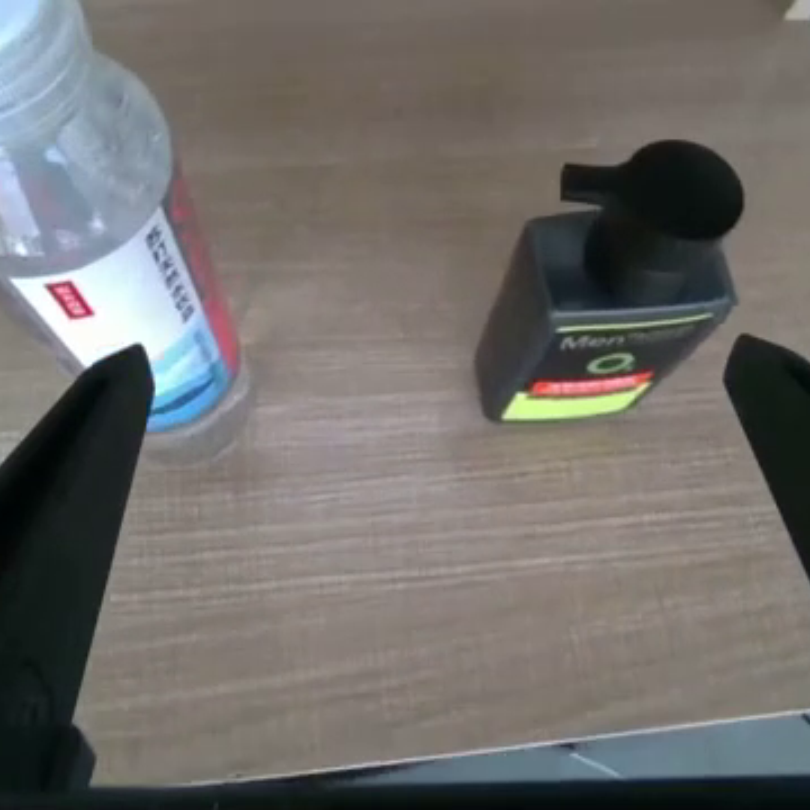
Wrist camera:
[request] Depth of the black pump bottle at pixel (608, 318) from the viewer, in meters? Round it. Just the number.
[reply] 0.24
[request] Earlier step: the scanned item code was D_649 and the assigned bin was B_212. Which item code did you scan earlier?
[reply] D_649
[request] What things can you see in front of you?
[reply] Clear plastic bottle, dark pump bottle, wood-grain surface, black gripper fingers
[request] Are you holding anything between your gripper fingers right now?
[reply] No, nothing is held between the gripper fingers.
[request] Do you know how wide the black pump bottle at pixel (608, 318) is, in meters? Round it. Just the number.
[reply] 0.07
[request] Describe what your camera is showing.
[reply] A clear plastic bottle with a colourful label and a dark pump bottle stand on a wood-grain surface, with black gripper fingers at the left and right edges.
